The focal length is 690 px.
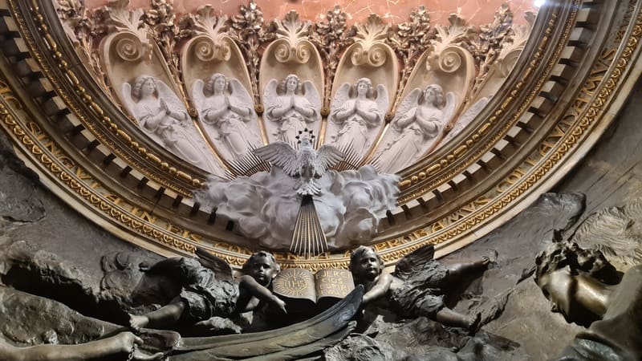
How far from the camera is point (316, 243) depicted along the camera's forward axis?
6.85m

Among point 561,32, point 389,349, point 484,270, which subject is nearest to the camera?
point 389,349

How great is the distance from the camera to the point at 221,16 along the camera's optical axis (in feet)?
30.8

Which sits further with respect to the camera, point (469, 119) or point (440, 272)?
point (469, 119)

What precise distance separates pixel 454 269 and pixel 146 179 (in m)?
3.17

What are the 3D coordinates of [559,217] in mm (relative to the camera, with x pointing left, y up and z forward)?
(-2117, -331, 6152)

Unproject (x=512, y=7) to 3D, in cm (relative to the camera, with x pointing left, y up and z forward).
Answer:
(-248, 224, 898)

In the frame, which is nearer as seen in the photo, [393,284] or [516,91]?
[393,284]

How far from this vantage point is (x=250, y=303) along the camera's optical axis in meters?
5.63

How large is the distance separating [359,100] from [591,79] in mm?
3016

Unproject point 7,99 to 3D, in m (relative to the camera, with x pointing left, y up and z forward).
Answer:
(2.96, 0.76, 6.55)

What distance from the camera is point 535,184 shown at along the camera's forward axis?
21.9ft

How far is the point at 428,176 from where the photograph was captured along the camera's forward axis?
738 centimetres

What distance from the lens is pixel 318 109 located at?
353 inches

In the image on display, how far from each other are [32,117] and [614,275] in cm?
530

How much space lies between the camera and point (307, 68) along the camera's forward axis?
9.41 metres

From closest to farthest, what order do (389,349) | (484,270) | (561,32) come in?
1. (389,349)
2. (484,270)
3. (561,32)

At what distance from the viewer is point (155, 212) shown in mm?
6906

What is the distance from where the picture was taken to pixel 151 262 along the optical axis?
6102 millimetres

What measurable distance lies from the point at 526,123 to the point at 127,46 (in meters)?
4.82

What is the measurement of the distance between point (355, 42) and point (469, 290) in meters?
4.54

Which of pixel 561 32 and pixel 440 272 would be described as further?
pixel 561 32

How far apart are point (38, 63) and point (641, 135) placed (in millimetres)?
5711
